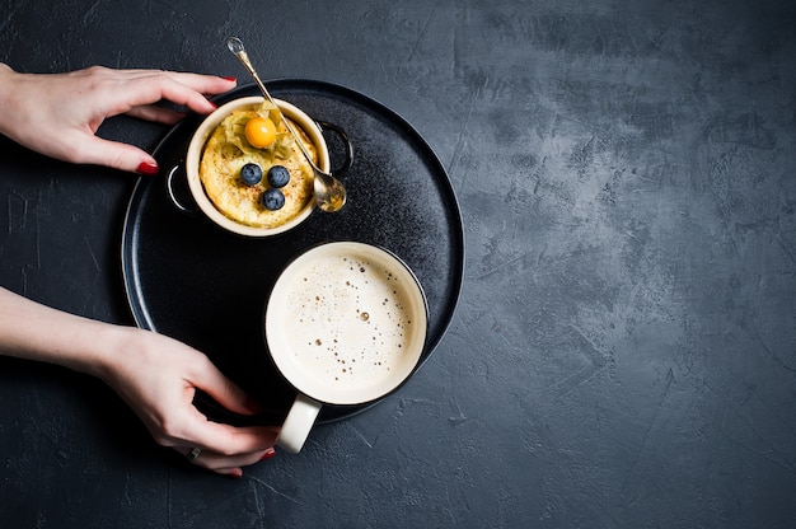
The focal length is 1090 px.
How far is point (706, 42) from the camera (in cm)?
87.5
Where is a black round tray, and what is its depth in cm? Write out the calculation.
Position in the image: (244, 271)
Edge pixels: (132, 314), (445, 172)
Size in pixels = sqrt((445 - 132)**2 + (314 - 172)**2) = 344 px
Actual size ~ 25.0 cm
Distance = focal length * actual size / size in pixels = 1090 * 25.0 / 344 = 79.2 cm
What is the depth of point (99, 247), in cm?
81.0
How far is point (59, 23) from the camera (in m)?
0.83
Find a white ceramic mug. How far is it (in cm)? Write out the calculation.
Position in the image: (343, 331)
Edge pixels: (285, 448), (382, 249)
Size in pixels = sqrt((382 - 285)**2 + (448 - 249)**2) = 221 px
Actual size ~ 15.4 cm
Distance = focal length * actual size / size in pixels = 1090 * 15.4 / 221 = 76.0 cm
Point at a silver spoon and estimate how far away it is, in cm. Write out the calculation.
Position in the image: (322, 178)
Edge pixels: (230, 37), (338, 209)
Size in pixels = sqrt((338 - 230)**2 + (209 - 37)**2) = 203 px
Actual size ~ 14.4 cm
Distance = focal length * actual size / size in pixels = 1090 * 14.4 / 203 = 77.3 cm
